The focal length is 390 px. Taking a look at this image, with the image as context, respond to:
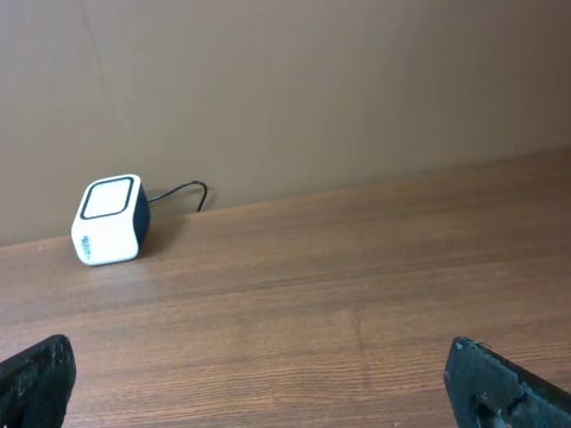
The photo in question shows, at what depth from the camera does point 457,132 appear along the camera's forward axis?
24.23 inches

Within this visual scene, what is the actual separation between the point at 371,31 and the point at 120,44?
355 millimetres

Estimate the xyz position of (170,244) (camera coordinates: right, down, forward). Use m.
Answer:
(-0.168, 0.044, 0.554)

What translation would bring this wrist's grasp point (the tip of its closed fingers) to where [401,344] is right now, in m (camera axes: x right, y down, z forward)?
(0.103, 0.075, 0.235)

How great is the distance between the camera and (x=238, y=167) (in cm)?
62.4

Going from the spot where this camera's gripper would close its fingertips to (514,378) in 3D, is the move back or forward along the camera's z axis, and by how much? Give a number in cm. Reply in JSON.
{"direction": "back", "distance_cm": 2.0}

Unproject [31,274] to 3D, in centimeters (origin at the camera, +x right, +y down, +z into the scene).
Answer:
(-37.2, 8.8, 53.9)

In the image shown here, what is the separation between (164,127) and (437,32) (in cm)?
41.8

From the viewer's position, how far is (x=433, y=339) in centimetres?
32.9

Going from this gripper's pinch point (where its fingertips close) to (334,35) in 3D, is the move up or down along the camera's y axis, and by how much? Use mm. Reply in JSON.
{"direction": "up", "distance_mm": 285}

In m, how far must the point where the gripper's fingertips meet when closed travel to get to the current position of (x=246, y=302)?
0.320

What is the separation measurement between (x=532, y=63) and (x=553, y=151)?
149 mm

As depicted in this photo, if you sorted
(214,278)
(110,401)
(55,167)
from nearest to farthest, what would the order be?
(110,401) → (214,278) → (55,167)

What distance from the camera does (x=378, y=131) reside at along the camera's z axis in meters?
0.608

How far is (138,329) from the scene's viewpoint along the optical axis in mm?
393

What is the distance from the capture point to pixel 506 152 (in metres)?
0.635

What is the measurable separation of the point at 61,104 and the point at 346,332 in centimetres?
52.7

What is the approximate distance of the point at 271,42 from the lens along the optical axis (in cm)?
54.3

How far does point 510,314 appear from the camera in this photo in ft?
1.122

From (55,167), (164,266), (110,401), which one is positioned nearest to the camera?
(110,401)

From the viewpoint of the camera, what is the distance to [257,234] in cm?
54.0

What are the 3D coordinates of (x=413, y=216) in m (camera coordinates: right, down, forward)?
(0.166, 0.004, 0.515)

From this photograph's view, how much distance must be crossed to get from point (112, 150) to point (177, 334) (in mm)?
357

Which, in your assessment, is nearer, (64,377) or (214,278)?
(64,377)

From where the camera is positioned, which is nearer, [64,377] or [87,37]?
[64,377]

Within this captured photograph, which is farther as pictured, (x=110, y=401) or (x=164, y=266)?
(x=164, y=266)

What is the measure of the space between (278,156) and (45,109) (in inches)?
14.47
